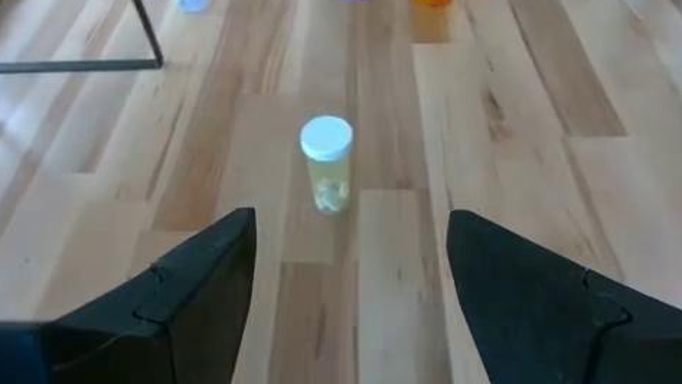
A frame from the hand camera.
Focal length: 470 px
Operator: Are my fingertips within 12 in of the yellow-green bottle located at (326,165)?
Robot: Yes
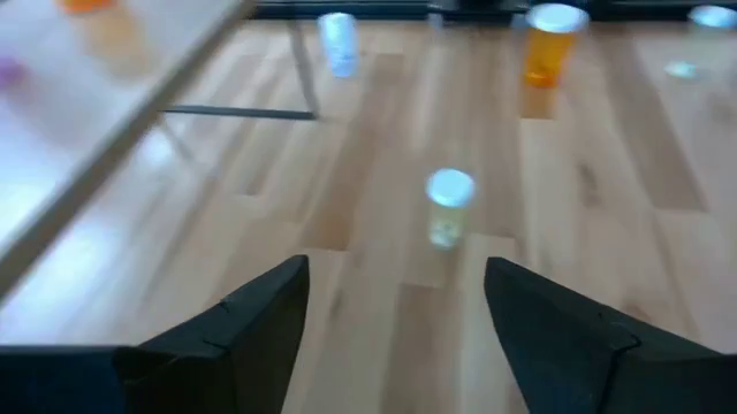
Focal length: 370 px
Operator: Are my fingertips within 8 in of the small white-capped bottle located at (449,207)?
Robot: Yes
